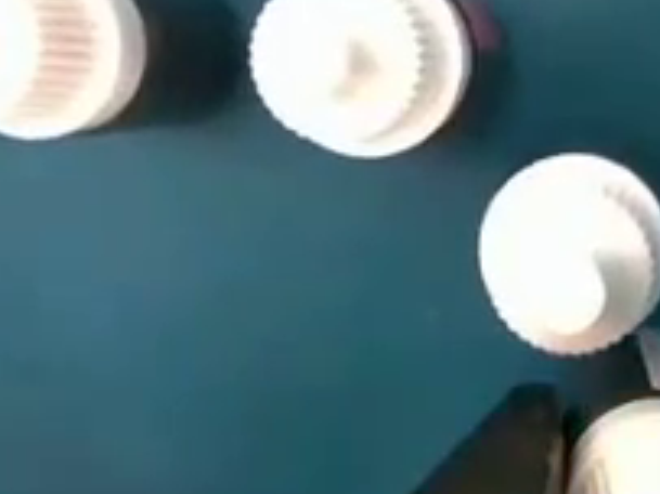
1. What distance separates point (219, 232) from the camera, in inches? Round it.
6 in
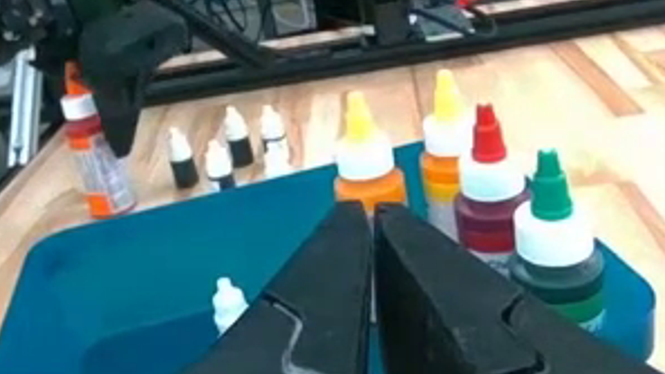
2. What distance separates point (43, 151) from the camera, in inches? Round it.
28 in
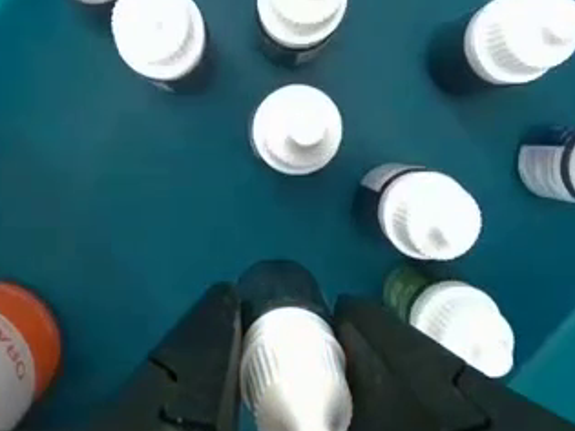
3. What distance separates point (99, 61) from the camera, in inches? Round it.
6 in
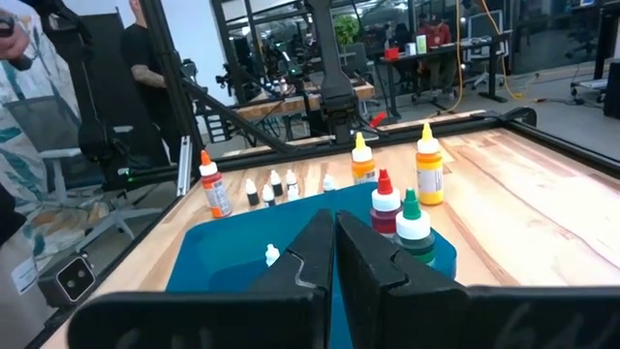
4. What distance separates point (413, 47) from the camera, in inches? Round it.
137 in
